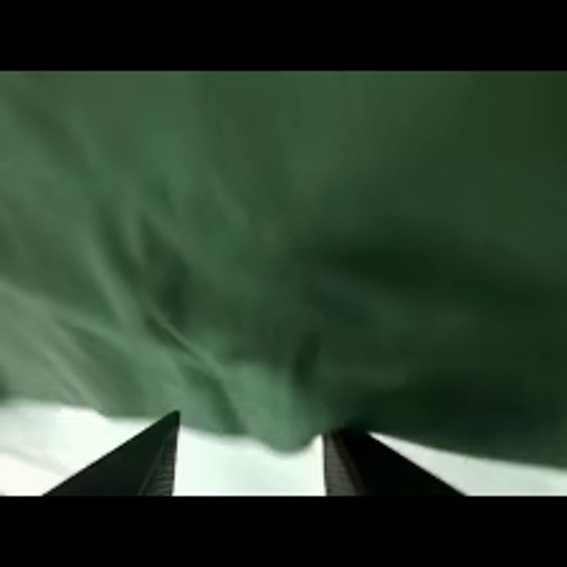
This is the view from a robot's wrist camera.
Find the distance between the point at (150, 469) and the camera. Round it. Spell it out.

Fifteen centimetres

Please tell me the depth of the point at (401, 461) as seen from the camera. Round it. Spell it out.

Fifteen centimetres

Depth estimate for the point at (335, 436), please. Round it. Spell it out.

Seventeen centimetres

